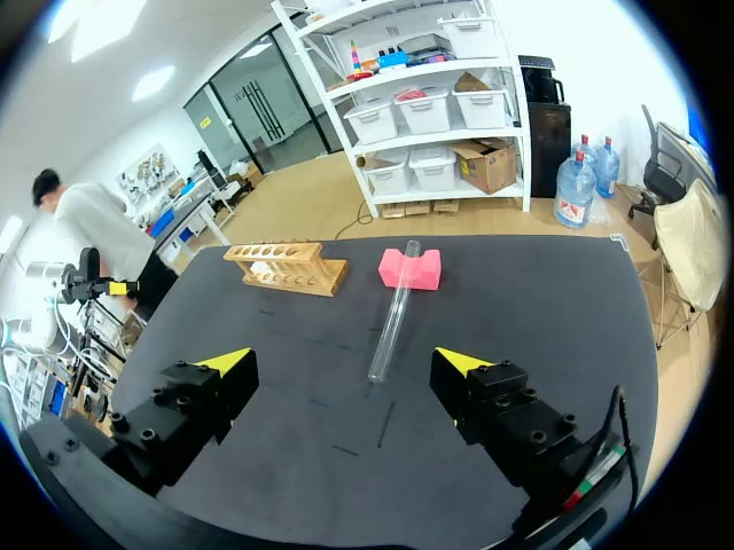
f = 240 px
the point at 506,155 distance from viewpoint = 1.13m.
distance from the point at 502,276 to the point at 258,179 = 4.34m.
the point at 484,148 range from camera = 1.20m.
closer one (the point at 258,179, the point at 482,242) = The point at 482,242.
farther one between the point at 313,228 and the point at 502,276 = The point at 313,228.
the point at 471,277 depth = 0.31m.
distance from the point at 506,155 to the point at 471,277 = 1.32m.
